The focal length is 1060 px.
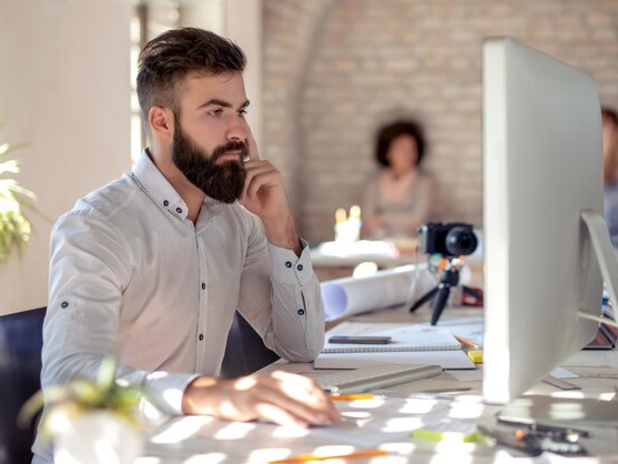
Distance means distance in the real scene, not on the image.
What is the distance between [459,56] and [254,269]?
18.1 feet

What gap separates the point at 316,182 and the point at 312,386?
20.7 ft

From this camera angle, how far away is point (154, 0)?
13.8 ft

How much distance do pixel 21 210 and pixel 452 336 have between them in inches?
87.2

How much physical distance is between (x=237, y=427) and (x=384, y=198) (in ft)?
19.4

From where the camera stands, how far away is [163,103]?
2.25 m

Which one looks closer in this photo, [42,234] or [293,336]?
[293,336]

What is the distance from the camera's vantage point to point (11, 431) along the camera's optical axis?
1.80 meters

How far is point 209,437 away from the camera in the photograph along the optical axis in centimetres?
147

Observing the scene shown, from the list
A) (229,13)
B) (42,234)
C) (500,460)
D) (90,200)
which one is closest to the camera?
(500,460)

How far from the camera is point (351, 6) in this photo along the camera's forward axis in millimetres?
7672

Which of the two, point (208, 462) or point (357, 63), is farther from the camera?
point (357, 63)

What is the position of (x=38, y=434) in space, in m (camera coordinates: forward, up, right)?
(1.78, -0.34, -0.45)

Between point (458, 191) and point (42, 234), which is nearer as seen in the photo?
point (42, 234)

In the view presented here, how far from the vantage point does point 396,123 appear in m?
7.56

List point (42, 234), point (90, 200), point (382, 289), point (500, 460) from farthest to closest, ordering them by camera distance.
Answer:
point (42, 234)
point (382, 289)
point (90, 200)
point (500, 460)

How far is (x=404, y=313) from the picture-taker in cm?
302

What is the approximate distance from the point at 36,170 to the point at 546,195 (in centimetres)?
312

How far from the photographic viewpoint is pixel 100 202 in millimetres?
2076

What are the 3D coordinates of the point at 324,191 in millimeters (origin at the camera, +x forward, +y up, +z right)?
(7777, 296, 114)

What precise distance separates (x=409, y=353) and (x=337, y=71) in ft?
18.6

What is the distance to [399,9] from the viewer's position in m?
7.63

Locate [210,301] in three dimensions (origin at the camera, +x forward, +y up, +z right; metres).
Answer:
(2.23, -0.14, -0.21)
